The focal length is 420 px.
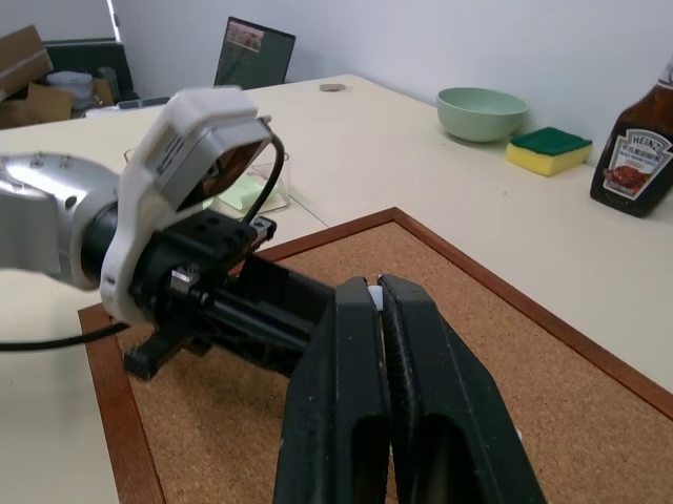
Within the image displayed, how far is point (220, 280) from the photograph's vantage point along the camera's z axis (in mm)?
179

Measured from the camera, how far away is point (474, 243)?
39.6 cm

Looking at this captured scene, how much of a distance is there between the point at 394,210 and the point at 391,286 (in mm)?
334

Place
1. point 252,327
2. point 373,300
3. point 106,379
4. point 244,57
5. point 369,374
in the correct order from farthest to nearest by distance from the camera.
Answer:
point 244,57 > point 106,379 > point 252,327 > point 373,300 > point 369,374

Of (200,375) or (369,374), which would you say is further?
(200,375)

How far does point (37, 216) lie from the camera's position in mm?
187

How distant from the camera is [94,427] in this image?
228 millimetres

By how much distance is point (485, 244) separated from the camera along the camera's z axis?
0.396 meters

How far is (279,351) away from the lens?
171 millimetres

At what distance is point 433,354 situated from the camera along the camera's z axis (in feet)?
0.224

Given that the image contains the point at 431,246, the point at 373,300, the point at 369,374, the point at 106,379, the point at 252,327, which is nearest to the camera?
the point at 369,374

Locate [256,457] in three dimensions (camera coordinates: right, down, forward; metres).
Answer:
(-0.039, 0.106, 0.210)

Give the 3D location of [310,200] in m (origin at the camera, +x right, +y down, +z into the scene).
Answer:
(-0.023, -0.057, 0.453)

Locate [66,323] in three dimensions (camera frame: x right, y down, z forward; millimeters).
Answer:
(-187, 51, 288)

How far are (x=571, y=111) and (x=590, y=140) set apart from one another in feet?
0.157

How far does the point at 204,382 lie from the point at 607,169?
47.0 cm

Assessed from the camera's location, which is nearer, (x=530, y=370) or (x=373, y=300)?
(x=373, y=300)

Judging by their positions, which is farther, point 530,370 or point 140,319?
point 530,370

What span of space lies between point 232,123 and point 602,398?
0.261 m

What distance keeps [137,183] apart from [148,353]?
6.5cm

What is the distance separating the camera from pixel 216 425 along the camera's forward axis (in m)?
0.224

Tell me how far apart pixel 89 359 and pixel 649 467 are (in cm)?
32.4

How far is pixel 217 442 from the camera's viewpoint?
0.709ft
